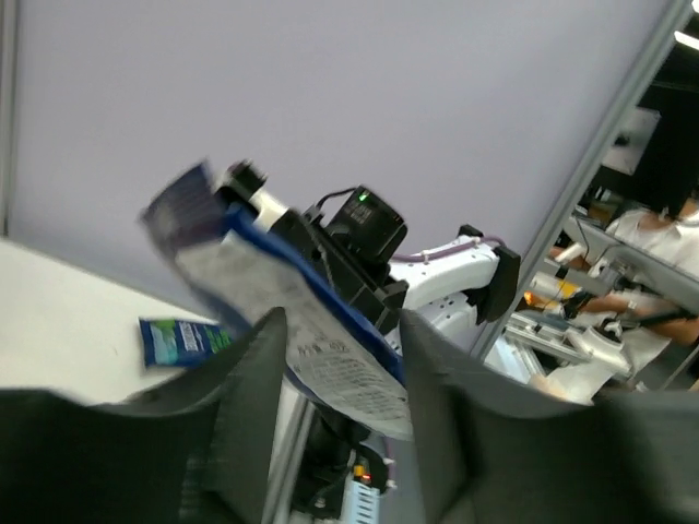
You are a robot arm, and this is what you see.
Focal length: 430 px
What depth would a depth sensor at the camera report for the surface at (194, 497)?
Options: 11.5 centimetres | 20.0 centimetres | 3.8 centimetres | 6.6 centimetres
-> 6.6 centimetres
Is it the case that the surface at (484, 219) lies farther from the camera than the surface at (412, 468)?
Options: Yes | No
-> Yes
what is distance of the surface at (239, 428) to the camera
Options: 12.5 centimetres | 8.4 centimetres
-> 8.4 centimetres
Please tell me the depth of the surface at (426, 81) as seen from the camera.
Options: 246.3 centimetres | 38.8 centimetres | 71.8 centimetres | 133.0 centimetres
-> 71.8 centimetres
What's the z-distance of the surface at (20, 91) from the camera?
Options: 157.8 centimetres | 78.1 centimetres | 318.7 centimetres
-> 78.1 centimetres
